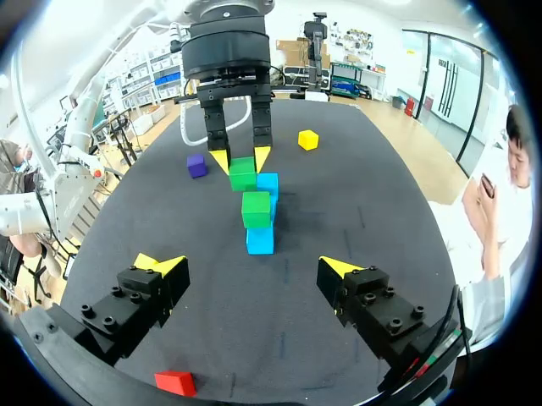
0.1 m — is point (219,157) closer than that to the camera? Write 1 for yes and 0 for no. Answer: 0
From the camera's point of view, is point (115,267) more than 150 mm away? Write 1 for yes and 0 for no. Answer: 1
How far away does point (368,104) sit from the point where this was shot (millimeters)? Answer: It's roughly 2988 mm from the lens.
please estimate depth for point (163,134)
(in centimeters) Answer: Around 47.0 cm.
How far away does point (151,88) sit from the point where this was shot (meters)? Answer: Close to 2.979 m.
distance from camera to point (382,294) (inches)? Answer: Point (382,294) sits about 2.1 in away.
